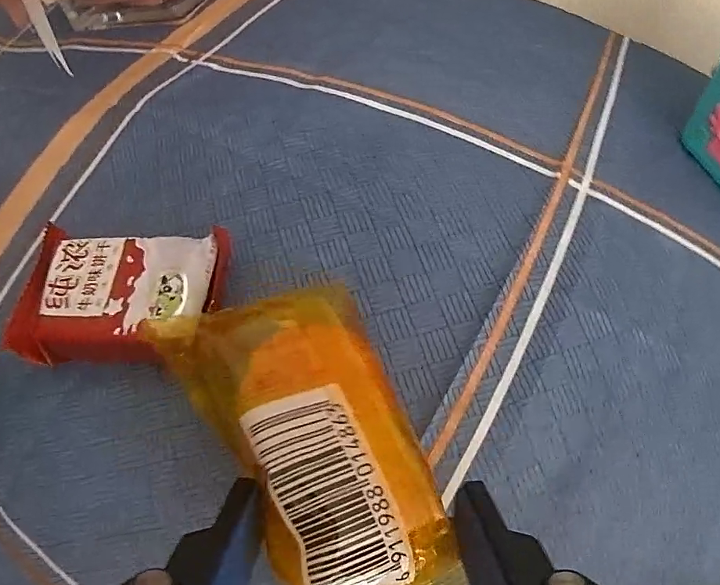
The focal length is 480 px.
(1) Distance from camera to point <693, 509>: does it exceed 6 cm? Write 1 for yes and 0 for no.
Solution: 1
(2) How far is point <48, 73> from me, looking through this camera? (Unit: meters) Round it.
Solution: Around 0.24 m.
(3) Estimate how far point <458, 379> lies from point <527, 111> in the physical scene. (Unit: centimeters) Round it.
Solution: Around 13 cm.
